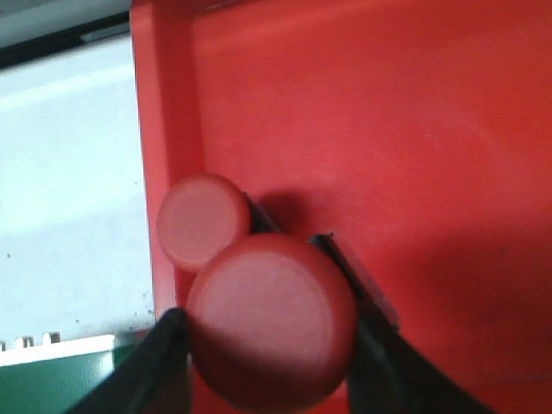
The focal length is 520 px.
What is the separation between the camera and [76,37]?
32.5 cm

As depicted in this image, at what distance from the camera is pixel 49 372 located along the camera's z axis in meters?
0.214

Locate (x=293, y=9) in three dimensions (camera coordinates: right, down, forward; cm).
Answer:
(1.0, -10.9, 29.0)

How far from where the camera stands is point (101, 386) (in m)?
0.081

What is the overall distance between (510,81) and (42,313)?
0.277m

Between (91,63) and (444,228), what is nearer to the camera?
(444,228)

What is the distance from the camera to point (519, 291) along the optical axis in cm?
23.7

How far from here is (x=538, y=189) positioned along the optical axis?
24.4cm

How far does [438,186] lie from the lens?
0.255 m

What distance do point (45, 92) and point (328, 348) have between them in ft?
0.942

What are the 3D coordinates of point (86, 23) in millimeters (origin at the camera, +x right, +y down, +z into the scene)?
(-116, -112, 318)

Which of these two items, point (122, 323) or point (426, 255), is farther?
point (122, 323)

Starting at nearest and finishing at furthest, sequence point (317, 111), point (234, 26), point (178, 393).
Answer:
point (178, 393) → point (317, 111) → point (234, 26)

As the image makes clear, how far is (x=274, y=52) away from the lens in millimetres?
289

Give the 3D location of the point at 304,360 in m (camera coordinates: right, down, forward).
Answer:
(0.006, 0.030, 0.104)

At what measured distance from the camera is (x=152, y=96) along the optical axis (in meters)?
0.270

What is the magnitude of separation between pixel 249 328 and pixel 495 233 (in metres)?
0.174

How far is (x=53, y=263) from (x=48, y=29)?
5.57 inches

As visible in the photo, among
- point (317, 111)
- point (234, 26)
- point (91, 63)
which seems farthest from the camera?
point (91, 63)

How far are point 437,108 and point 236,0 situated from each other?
0.127 metres

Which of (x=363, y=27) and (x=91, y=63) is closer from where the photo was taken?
(x=363, y=27)

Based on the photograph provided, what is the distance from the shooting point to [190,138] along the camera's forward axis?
28.1 cm

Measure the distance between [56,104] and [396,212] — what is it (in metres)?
0.215
